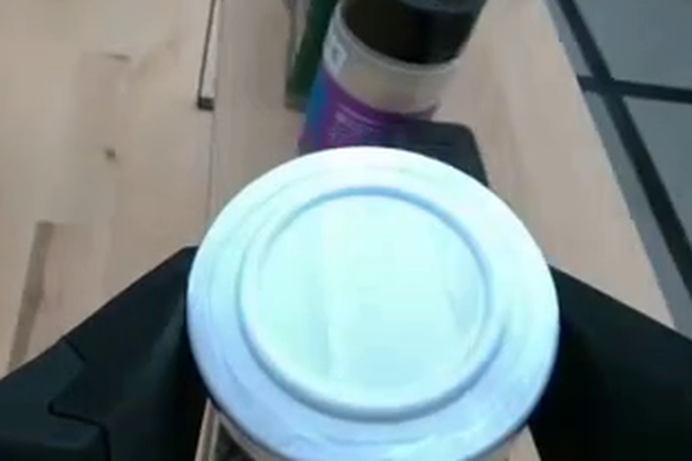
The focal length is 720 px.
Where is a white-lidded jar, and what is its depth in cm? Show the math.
Pixel: (373, 320)
Edges: (218, 407), (536, 248)
Size in the image = √((536 − 218)² + (407 − 248)²) = 356 px
Physical size ≈ 4.3 cm
Depth = focal length × physical size / size in the image = 720 × 4.3 / 356 = 8.7 cm
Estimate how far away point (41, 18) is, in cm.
55.5
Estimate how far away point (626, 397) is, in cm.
7.3
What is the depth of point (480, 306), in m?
0.084
